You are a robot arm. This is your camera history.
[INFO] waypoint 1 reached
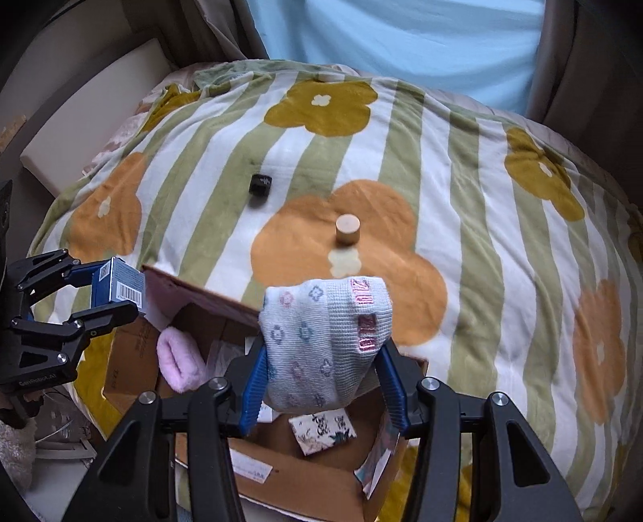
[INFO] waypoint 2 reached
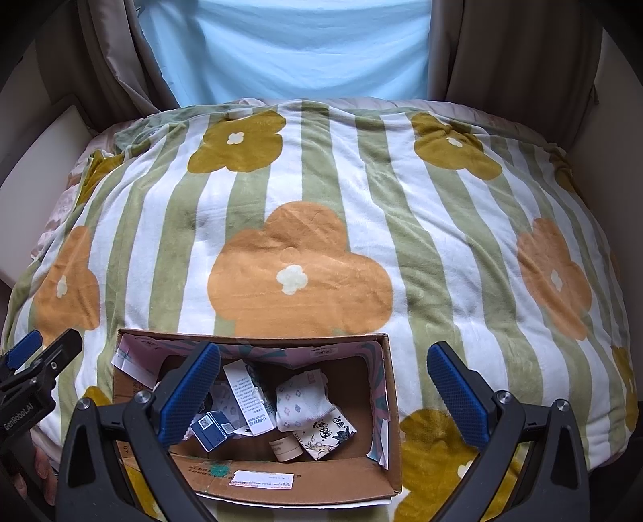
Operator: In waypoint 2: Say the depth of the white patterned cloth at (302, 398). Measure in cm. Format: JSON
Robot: {"answer_cm": 24.2}
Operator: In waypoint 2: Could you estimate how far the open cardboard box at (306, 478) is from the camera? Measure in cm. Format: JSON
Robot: {"answer_cm": 19.0}
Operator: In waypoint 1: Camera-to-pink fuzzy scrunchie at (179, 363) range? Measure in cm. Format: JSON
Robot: {"answer_cm": 23.4}
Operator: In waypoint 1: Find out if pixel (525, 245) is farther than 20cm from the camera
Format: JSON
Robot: {"answer": true}
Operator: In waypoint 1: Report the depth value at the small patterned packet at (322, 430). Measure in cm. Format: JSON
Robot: {"answer_cm": 22.2}
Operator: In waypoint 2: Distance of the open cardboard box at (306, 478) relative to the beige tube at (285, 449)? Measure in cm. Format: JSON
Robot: {"answer_cm": 5.0}
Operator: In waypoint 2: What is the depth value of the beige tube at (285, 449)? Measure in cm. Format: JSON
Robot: {"answer_cm": 23.2}
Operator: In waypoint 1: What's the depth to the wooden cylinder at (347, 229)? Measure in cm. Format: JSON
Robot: {"answer_cm": 31.6}
